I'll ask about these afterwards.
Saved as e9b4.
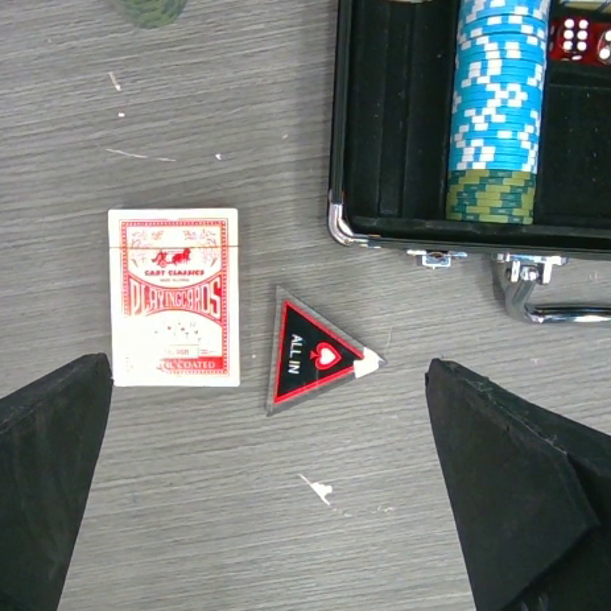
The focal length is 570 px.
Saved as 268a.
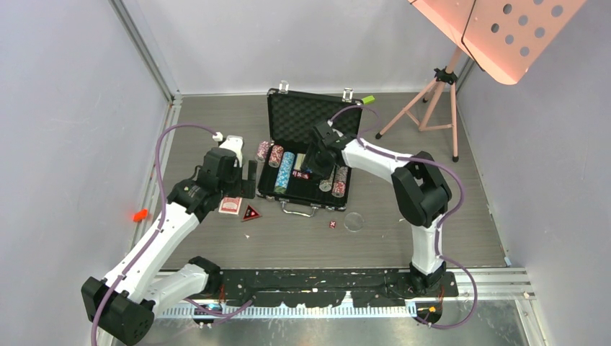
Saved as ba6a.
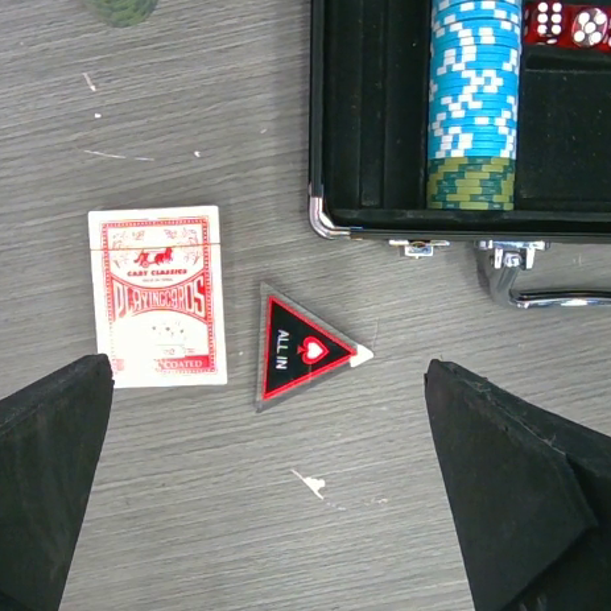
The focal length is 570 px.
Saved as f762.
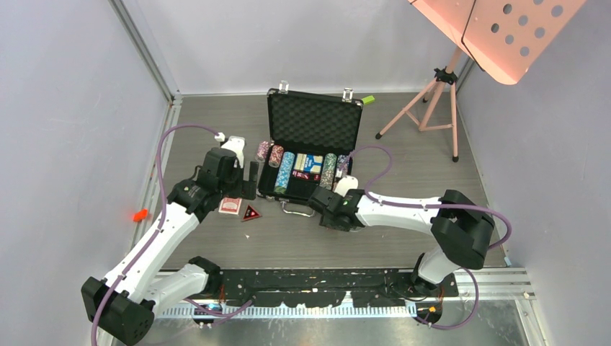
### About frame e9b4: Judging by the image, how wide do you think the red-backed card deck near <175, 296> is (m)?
about 0.065 m

